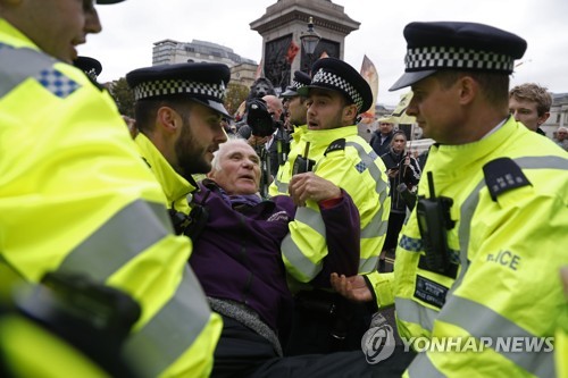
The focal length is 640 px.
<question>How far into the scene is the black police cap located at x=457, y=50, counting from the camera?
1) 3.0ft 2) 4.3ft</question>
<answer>2</answer>
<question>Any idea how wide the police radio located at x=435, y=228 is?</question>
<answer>0.2ft.</answer>
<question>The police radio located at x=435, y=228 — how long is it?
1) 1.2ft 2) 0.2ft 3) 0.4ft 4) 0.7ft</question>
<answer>4</answer>
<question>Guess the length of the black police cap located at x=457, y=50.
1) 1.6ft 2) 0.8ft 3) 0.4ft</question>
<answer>2</answer>
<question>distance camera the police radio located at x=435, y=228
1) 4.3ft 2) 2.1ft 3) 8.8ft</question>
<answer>1</answer>
